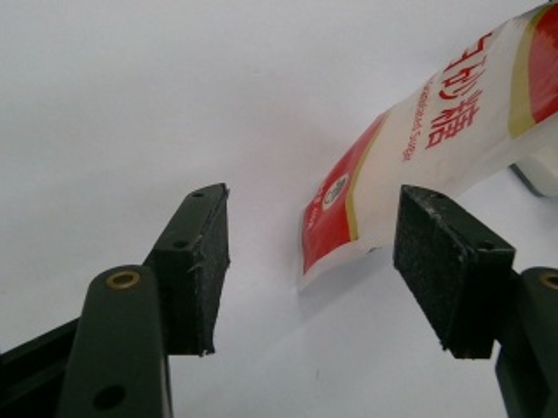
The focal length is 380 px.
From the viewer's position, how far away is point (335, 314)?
20.9 cm

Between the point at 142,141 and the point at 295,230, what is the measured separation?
0.327 feet

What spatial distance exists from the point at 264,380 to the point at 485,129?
0.143 m

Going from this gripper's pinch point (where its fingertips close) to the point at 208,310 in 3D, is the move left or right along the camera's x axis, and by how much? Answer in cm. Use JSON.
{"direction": "left", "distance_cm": 2.5}

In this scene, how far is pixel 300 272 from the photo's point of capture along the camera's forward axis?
211mm

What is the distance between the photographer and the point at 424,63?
350mm

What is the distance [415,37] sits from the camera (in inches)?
14.31

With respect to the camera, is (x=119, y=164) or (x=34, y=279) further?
(x=119, y=164)

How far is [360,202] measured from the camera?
0.159 metres

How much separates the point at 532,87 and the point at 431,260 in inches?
2.35

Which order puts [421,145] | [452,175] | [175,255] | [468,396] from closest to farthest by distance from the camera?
[175,255] < [452,175] < [421,145] < [468,396]

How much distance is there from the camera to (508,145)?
0.100 m

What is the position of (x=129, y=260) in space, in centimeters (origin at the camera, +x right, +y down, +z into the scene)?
(-7.2, 2.5, 18.1)

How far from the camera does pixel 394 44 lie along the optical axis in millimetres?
345

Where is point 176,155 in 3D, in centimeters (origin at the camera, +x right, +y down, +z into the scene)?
(-5.7, -3.0, 21.3)

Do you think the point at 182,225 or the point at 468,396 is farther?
the point at 468,396

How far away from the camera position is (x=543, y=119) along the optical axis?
0.303 feet

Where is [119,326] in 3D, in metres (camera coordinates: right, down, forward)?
(-0.026, 0.019, 0.060)

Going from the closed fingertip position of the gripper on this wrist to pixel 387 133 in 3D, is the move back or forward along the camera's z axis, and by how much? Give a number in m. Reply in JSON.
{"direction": "forward", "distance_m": 0.060}

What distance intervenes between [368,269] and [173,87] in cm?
16.3

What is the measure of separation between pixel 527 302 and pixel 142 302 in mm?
68

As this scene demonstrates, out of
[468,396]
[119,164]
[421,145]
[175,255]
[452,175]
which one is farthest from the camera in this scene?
[468,396]

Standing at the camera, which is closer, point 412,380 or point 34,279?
point 34,279

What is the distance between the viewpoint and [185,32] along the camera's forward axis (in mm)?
254

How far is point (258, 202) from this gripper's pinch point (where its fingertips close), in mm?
110

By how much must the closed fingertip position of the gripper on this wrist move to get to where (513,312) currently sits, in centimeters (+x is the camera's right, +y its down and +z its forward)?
(3.5, 1.7, -4.2)

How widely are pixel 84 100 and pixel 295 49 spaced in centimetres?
15.8
